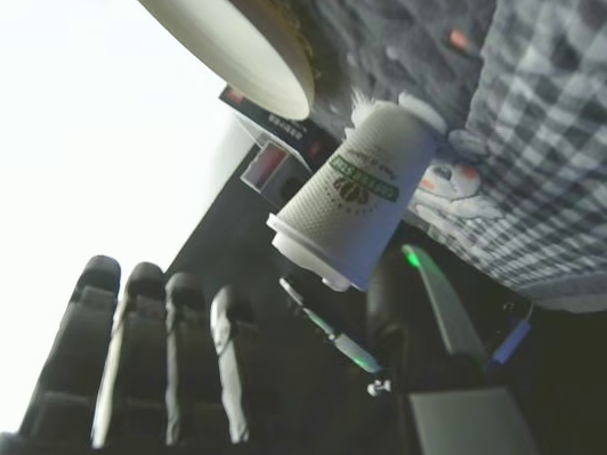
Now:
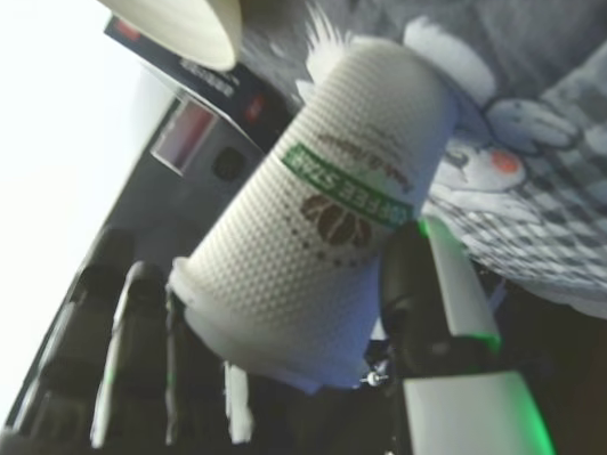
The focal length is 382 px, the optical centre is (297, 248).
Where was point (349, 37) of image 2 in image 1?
[373, 101]
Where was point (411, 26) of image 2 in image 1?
[400, 95]
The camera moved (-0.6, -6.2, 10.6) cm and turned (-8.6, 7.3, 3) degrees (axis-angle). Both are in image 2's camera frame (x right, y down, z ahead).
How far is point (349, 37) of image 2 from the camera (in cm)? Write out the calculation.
Same point in image 1: (373, 101)
Lens distortion: small
Without the rotation = (373, 101) rotated by (8.6, -7.3, -3) degrees = (317, 31)
Parallax in x = 317 - 349 = -32 px
Pixels from centre = 317 - 297 = 20 px
Depth = (focal length · move right - pixels from centre · move ahead) / parallax = (382 · (-0.6) - 20 · 10.6) / (-32) = (-229.2 - 212) / (-32) = -441.2 / (-32) = 13.8 cm
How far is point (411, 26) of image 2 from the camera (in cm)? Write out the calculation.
Same point in image 1: (400, 95)
Lens distortion: small
Without the rotation = (400, 95) rotated by (8.6, -7.3, -3) degrees = (345, 24)
Parallax in x = 345 - 411 = -66 px
Pixels from centre = 345 - 297 = 48 px
Depth = (focal length · move right - pixels from centre · move ahead) / parallax = (382 · (-0.6) - 48 · 10.6) / (-66) = (-229.2 - 508.8) / (-66) = -738 / (-66) = 11.2 cm
